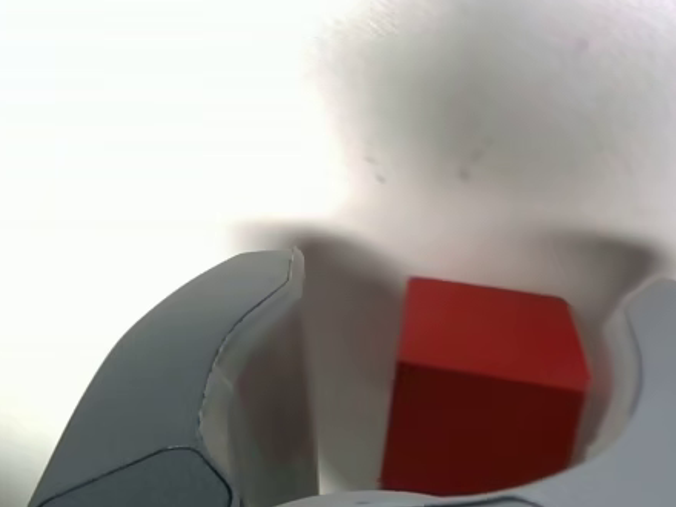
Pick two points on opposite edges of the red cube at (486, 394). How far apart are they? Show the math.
Physical size ≈ 3.7 cm
Edges: (394, 382), (583, 407)
Apparent size = √((583 - 394)² + (407 - 382)²) = 191 px
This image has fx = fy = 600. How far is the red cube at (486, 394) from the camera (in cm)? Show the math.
Depth = focal length × physical size / apparent size = 600 × 3.7 / 191 = 11.6 cm
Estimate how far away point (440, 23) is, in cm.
12.7
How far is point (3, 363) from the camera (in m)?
0.209
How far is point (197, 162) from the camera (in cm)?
15.5
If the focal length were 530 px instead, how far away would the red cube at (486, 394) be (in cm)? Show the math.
Depth = focal length × physical size / apparent size = 530 × 3.7 / 191 = 10.3 cm
